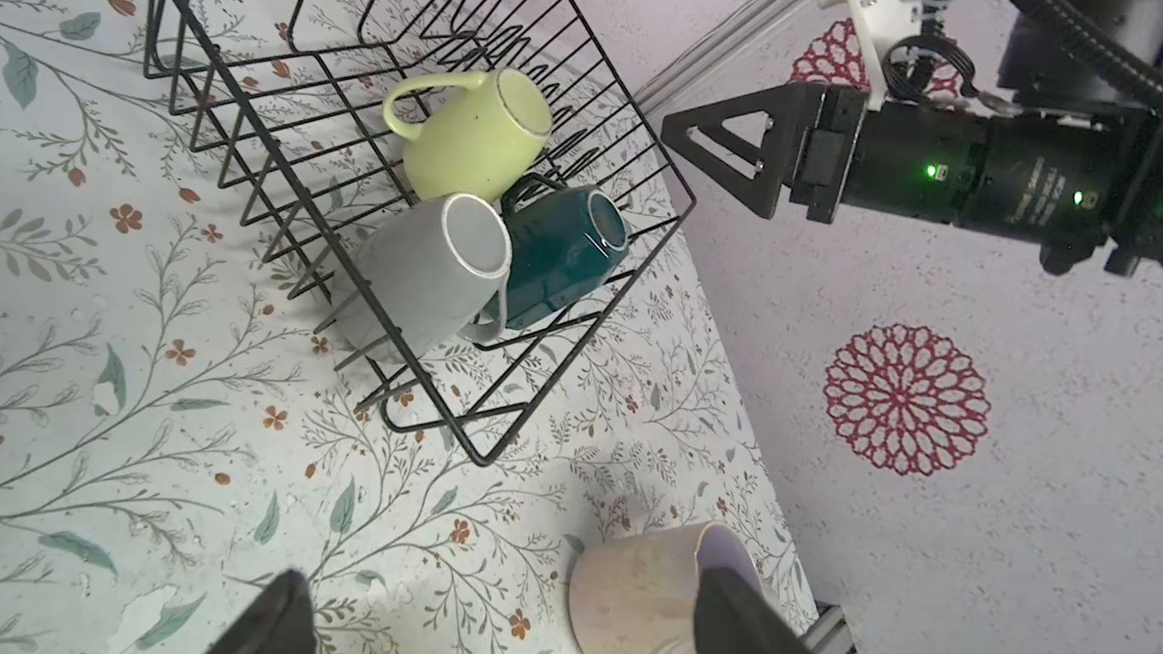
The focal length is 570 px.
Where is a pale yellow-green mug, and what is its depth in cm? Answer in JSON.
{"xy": [478, 143], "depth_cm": 41.9}
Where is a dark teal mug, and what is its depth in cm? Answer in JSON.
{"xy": [570, 237], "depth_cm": 40.8}
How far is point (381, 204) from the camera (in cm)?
46.8
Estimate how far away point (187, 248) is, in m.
0.35
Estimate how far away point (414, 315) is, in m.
0.33
